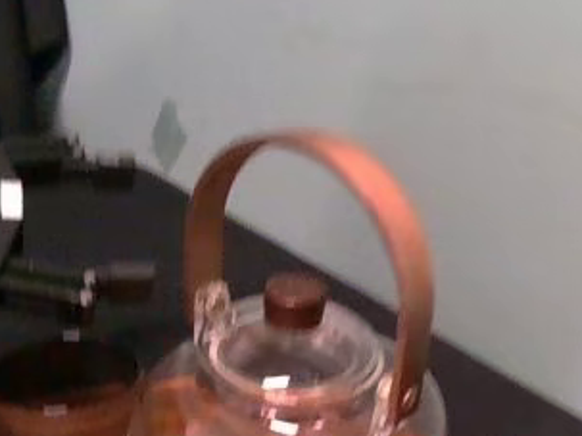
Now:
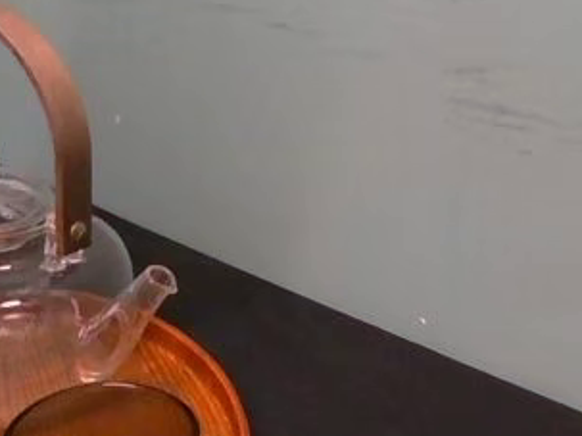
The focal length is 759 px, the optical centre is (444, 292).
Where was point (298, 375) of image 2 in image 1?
out of view
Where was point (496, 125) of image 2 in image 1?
out of view
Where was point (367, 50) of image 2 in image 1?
out of view
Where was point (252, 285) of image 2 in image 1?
[540, 408]
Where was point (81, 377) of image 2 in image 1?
out of view
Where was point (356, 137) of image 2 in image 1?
out of view
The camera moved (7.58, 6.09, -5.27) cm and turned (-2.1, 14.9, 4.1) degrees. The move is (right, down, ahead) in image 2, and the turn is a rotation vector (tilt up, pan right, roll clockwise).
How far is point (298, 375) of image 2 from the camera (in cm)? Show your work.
Same point in image 1: out of view, so can't triangulate
Depth: about 43.9 cm
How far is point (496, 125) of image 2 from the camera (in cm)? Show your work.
Same point in image 1: out of view, so can't triangulate
Depth: about 43.9 cm
